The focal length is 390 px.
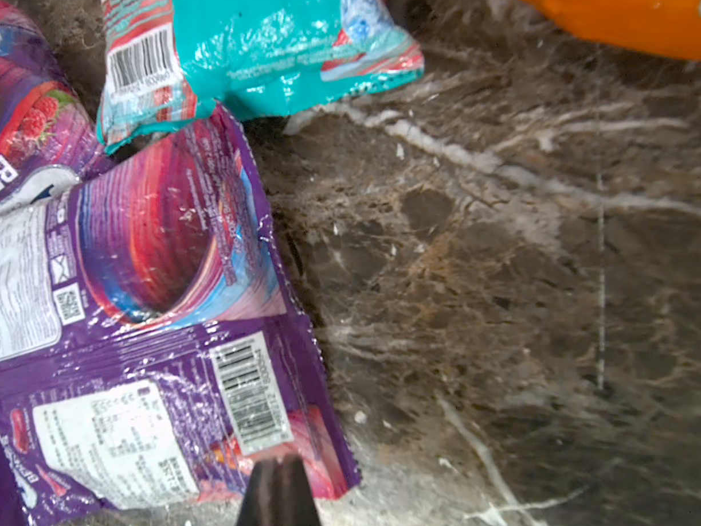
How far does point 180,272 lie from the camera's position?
0.116 m

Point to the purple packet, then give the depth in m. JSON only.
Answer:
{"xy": [117, 395], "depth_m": 0.118}

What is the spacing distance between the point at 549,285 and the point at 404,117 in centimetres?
6.9

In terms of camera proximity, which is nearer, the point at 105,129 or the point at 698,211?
the point at 698,211

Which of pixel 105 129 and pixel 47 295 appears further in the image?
pixel 105 129

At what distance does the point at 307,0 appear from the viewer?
11.4cm

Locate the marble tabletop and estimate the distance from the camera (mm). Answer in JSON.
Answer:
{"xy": [564, 275], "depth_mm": 129}

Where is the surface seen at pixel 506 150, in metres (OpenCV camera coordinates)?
(0.048, -0.034, 0.134)

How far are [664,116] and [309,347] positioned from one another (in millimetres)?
120

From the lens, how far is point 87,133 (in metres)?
0.154

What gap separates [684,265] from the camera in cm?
12.3

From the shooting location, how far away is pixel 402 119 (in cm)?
14.1

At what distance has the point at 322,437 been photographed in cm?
12.4

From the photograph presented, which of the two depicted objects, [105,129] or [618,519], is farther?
[105,129]

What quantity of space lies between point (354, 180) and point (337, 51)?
0.041 m

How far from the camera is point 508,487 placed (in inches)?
5.03

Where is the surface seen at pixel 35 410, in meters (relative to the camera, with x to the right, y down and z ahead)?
(-0.119, 0.052, 0.126)

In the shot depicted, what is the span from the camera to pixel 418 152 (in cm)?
13.9

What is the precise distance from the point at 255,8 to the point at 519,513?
16.4cm
